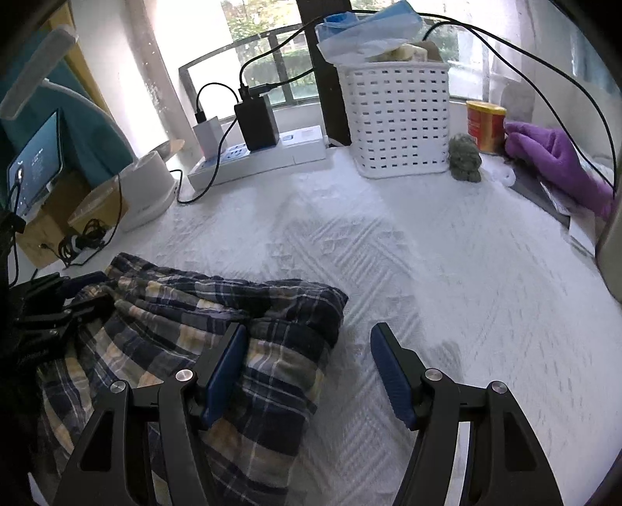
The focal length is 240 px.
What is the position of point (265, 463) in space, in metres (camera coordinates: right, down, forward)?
(-0.017, 0.078, 0.070)

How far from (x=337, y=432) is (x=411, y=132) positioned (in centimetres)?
23.1

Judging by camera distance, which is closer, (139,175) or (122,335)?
(122,335)

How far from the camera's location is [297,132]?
0.294 m

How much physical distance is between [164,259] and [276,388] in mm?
197

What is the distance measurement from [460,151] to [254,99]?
0.759 ft

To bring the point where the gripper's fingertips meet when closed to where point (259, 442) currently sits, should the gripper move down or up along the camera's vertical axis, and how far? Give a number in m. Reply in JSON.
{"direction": "down", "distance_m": 0.032}

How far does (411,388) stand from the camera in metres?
0.067

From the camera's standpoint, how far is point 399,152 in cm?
19.5

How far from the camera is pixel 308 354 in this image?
0.308 ft

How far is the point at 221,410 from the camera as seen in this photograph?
0.235 ft

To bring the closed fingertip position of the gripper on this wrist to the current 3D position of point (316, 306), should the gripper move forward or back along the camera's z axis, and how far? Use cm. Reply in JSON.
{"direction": "back", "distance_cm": 2.7}

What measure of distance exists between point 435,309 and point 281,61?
6.639ft

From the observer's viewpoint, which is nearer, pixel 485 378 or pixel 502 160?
pixel 485 378

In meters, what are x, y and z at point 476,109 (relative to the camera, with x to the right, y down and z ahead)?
(0.202, -0.189, 0.190)

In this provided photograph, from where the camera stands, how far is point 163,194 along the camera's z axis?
0.985 ft

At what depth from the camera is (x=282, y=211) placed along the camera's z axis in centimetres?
21.8

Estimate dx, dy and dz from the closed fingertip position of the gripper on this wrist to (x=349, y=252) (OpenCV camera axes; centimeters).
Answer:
(2.8, -4.6, 3.8)

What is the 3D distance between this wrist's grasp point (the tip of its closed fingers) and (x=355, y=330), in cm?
2.6

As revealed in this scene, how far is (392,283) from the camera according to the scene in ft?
0.469

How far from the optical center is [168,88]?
4.127 feet

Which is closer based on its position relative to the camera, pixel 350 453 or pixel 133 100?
pixel 350 453

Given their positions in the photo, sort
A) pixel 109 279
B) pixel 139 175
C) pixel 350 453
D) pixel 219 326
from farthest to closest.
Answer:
1. pixel 139 175
2. pixel 109 279
3. pixel 219 326
4. pixel 350 453

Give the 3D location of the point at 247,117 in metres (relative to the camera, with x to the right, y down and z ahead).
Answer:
(-0.072, -0.176, 0.240)

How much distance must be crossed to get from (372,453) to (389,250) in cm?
12.6

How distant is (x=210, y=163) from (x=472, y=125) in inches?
13.75

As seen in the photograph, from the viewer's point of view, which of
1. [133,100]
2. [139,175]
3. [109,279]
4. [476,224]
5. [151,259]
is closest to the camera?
[476,224]
